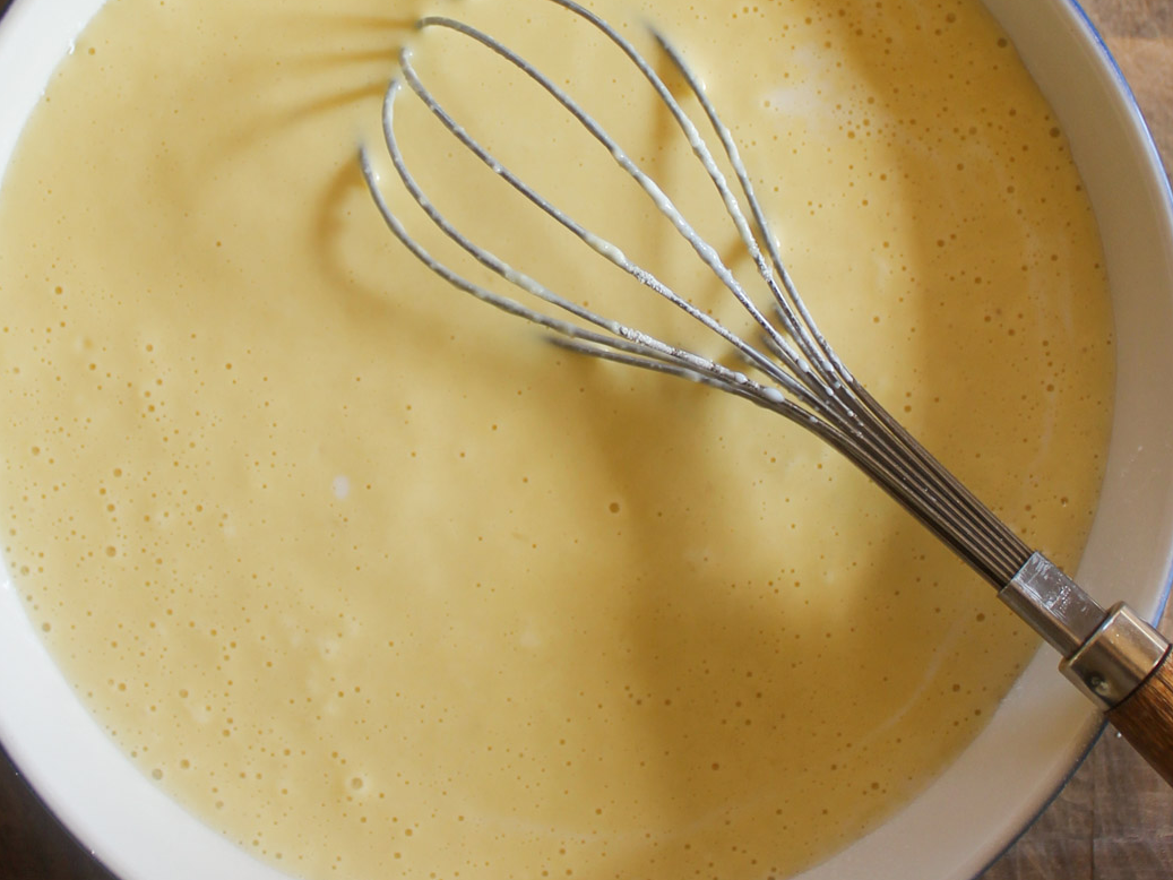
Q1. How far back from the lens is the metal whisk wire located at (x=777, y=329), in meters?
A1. 0.421 meters

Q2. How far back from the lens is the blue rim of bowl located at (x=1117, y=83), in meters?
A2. 0.394 meters

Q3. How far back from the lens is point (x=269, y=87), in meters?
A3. 0.418 meters

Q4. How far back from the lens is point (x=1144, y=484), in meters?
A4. 0.404 meters

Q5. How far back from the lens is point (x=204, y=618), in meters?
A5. 0.420 meters

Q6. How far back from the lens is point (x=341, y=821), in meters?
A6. 0.421 meters

